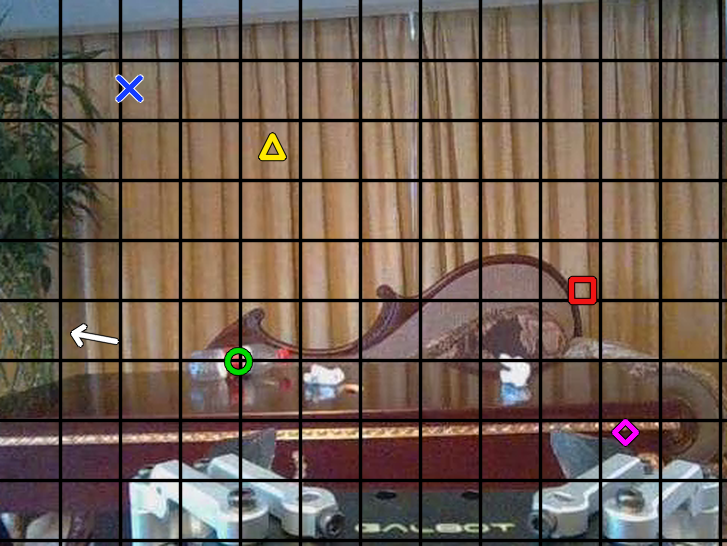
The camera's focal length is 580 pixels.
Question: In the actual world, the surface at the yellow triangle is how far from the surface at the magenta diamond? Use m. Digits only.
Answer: 2.56

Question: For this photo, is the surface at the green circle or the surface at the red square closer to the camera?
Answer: surface at the green circle

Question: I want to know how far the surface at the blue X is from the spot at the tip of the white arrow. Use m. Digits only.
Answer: 1.33

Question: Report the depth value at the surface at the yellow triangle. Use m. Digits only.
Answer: 3.07

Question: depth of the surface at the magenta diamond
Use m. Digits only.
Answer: 0.82

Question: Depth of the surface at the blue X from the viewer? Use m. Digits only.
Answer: 3.14

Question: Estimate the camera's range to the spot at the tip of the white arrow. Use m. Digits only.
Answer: 3.13

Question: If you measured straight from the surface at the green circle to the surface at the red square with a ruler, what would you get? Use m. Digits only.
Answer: 2.23

